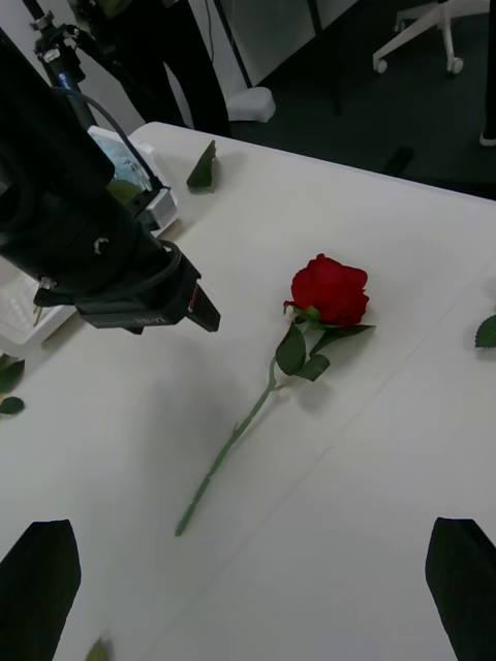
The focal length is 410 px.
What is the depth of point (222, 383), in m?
0.46
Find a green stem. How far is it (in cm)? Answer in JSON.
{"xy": [273, 384], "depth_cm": 42.7}
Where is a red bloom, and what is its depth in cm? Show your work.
Location: (338, 294)
Edge pixels: (294, 276), (366, 306)
Apparent span = √((366 − 294)² + (306 − 276)²) = 78 px
Real span ≈ 7.9 cm
Depth = focal length × real span ÷ apparent span = 410 × 7.9 ÷ 78 = 41.5 cm
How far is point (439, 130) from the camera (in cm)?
164.0
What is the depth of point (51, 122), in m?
0.22
